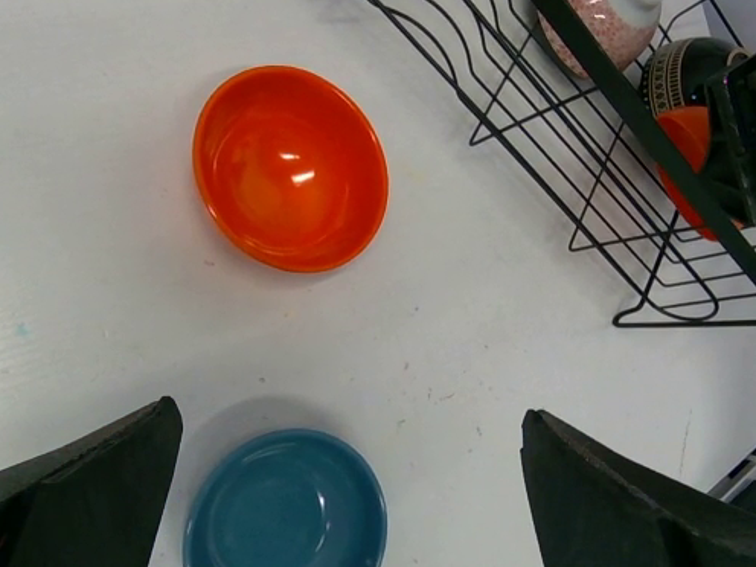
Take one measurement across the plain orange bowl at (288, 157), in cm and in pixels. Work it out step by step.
Real size ≈ 11.0 cm
Opposite edges: (233, 78), (348, 261)
Size in the image = √((348 − 233)² + (261 − 78)²) = 216 px
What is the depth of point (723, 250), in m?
0.60
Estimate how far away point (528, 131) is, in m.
0.48
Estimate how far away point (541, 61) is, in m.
0.48
